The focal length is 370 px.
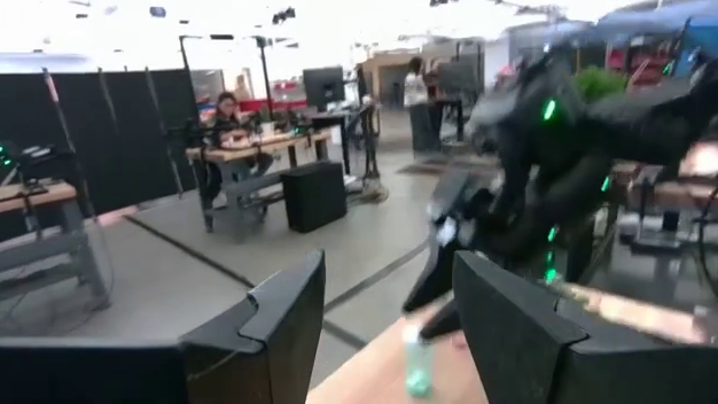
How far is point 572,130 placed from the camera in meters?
0.259

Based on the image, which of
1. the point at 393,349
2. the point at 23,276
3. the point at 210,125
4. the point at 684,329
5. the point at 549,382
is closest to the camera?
the point at 549,382

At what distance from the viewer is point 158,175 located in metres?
4.603

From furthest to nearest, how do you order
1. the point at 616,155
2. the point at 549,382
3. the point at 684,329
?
the point at 684,329, the point at 616,155, the point at 549,382

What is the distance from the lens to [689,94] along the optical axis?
0.774ft

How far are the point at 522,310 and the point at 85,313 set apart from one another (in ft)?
10.013

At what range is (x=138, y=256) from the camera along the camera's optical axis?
3249 millimetres

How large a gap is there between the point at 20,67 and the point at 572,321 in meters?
5.313

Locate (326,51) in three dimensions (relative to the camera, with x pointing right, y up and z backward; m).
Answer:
(-0.456, 2.104, -5.184)

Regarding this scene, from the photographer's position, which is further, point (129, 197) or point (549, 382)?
point (129, 197)

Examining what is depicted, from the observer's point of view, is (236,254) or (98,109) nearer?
(236,254)

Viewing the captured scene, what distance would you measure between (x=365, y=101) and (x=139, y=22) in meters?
2.782

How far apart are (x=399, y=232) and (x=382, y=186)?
113.8 centimetres

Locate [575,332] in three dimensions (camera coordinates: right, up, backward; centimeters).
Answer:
(3.6, -2.2, -6.1)

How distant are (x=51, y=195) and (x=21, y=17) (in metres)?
2.884

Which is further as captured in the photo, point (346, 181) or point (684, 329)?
point (346, 181)

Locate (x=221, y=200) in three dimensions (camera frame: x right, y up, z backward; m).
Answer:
(-1.372, 0.018, -3.729)

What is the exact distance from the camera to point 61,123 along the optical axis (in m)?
3.863

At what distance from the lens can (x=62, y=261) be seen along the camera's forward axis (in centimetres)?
262.8

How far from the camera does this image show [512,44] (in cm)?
500.7

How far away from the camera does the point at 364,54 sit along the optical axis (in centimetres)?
528.2

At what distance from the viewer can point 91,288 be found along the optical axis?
2515mm

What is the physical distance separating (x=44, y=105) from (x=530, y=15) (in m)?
5.773
